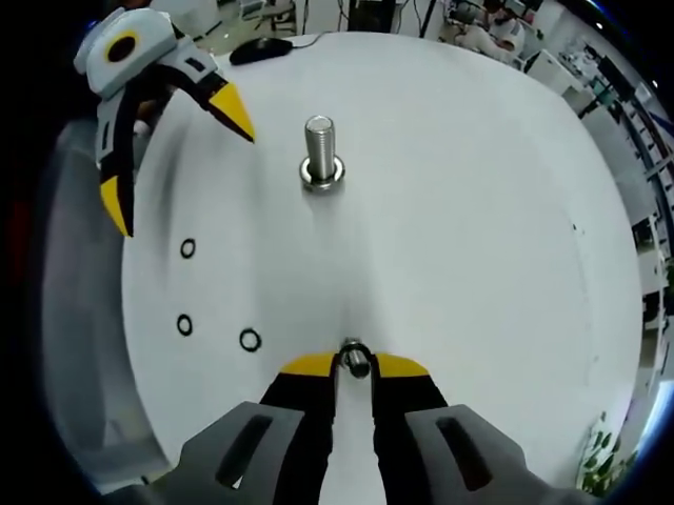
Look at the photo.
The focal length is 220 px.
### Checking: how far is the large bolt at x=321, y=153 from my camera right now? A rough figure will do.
The camera is 5 in from the large bolt at x=321, y=153.

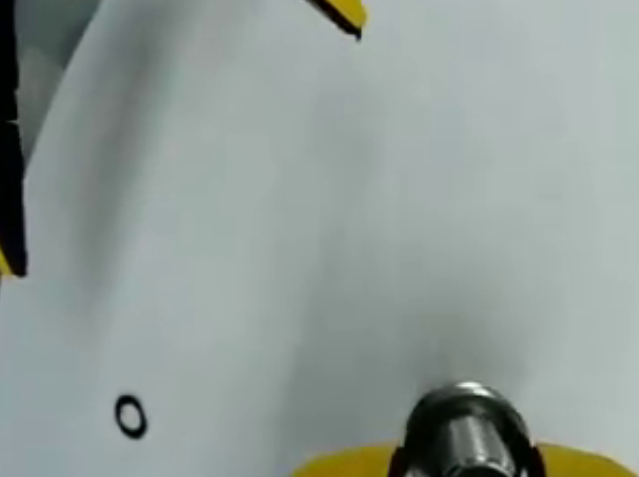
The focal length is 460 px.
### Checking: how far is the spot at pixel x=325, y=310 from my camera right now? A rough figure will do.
The camera is 6 in from the spot at pixel x=325, y=310.

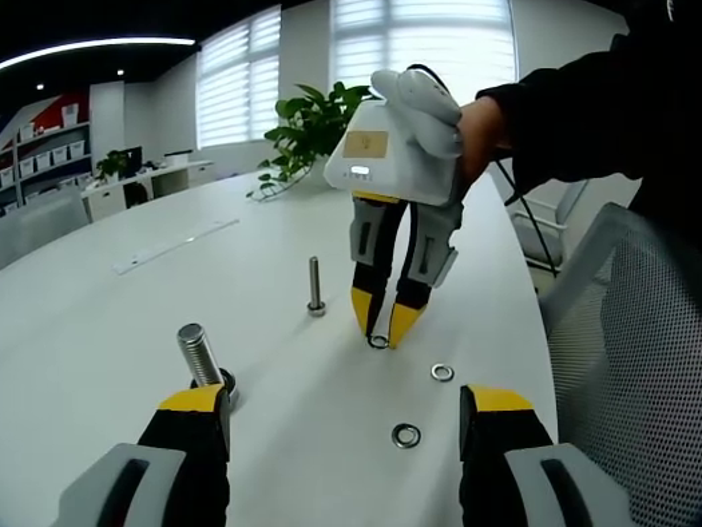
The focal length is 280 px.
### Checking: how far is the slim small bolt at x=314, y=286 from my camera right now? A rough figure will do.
The camera is 11 in from the slim small bolt at x=314, y=286.

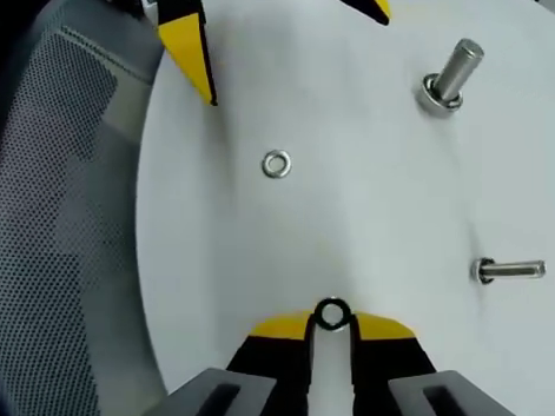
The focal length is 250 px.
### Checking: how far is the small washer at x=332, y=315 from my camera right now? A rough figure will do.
The camera is 5 in from the small washer at x=332, y=315.

